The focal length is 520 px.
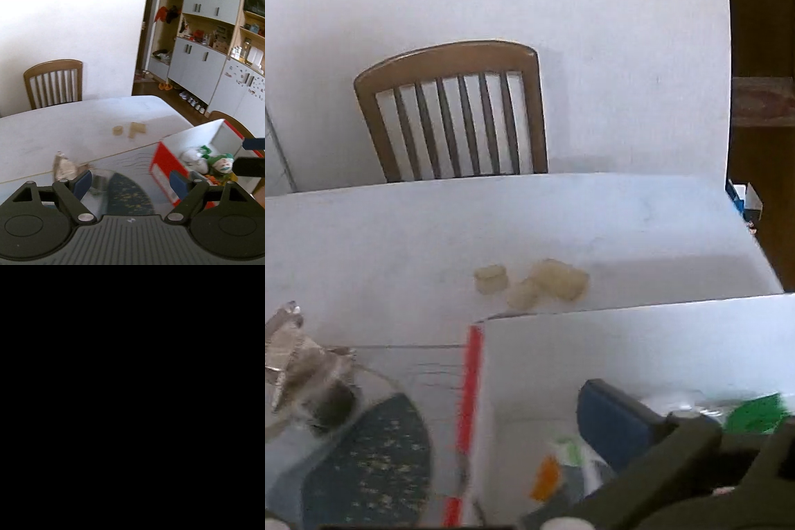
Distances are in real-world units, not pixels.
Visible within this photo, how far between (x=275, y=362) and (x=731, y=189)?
57.96 inches

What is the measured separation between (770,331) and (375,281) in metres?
0.396

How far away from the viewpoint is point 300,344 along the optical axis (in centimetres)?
41.4

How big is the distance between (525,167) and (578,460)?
1105 mm

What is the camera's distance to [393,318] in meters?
0.489

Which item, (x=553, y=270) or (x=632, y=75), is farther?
(x=632, y=75)

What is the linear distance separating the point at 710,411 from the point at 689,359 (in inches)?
2.36

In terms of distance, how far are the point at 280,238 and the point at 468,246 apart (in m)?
0.266

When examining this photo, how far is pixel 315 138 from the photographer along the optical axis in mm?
1352

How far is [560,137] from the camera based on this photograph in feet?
4.481

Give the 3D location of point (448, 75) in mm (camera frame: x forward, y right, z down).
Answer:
(1181, -185, -460)

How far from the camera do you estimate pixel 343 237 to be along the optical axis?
608 millimetres

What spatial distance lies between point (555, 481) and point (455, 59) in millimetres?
1070

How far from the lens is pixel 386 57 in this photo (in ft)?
3.982

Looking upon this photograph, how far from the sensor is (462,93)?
4.043 ft

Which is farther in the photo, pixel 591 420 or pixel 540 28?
pixel 540 28

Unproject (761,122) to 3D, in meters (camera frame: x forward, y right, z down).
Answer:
(2.378, 1.207, -0.703)

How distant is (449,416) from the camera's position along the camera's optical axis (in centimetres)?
39.6

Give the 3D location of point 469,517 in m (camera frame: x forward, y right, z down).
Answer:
(0.233, -0.025, 0.124)

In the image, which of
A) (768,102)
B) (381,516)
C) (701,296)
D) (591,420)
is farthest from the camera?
(768,102)

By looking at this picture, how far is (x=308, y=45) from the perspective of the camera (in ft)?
3.867

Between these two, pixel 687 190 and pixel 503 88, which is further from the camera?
pixel 503 88

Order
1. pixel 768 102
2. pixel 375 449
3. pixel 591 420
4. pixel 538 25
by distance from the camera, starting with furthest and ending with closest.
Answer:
pixel 768 102, pixel 538 25, pixel 375 449, pixel 591 420
